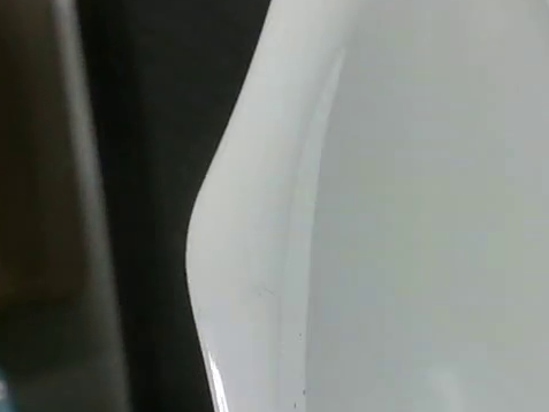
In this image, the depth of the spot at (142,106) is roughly 50.8 cm.
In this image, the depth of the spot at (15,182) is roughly 48.1 cm.
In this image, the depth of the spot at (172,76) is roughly 49.7 cm.
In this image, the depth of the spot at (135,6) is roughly 52.0 cm.
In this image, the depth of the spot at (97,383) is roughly 50.4 cm.
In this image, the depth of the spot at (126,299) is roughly 48.6 cm.
